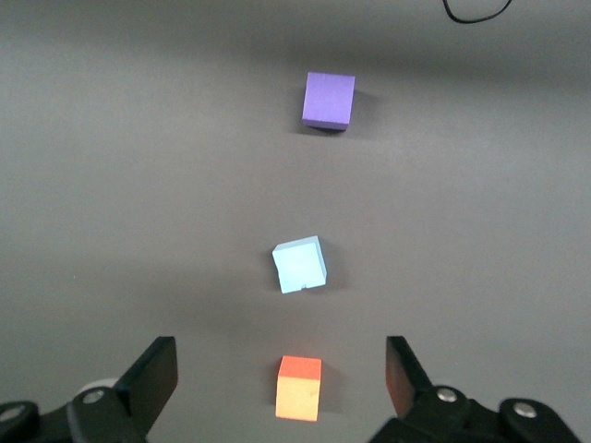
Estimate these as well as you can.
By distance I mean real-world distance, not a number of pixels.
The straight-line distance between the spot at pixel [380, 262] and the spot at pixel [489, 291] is 0.166 m.
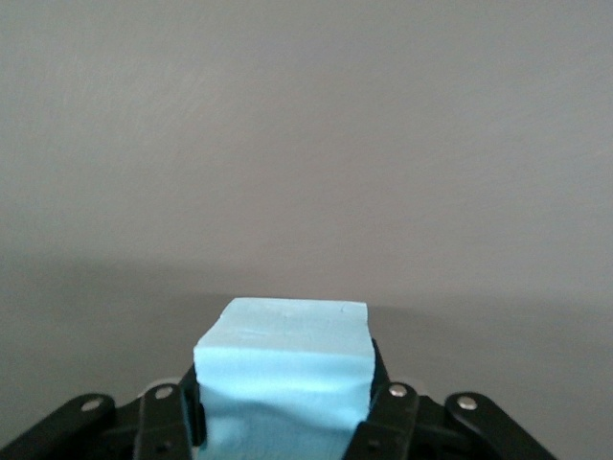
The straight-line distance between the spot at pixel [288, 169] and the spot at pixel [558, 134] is 0.156 m.
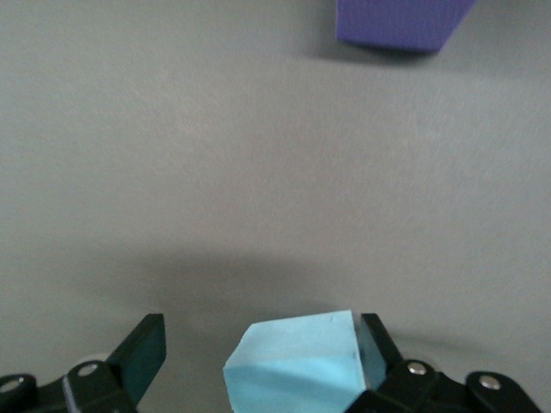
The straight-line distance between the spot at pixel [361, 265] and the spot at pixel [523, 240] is 0.092 m.
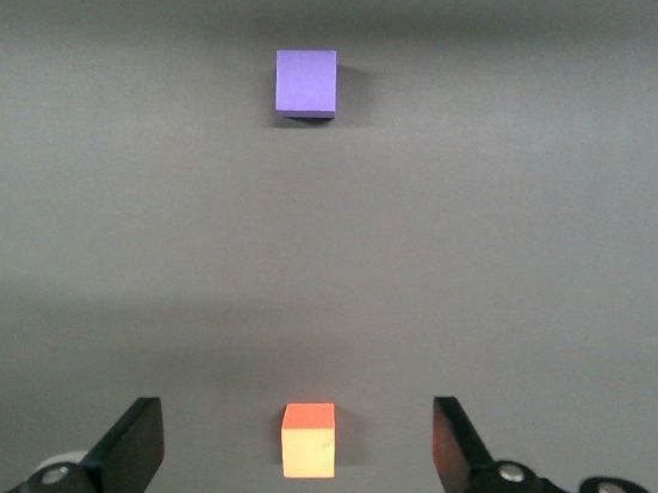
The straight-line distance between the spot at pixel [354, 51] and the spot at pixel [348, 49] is 0.007 m.
